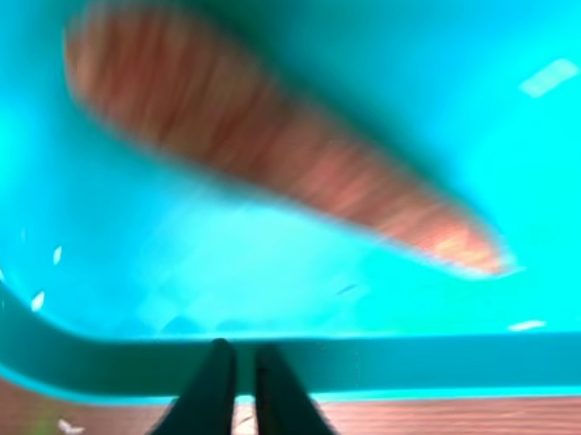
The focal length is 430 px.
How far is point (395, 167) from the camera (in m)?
0.111
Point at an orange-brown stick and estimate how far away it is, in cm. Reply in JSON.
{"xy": [164, 77], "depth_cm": 9.2}
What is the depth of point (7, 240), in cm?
12.6
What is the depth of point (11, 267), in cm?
13.2
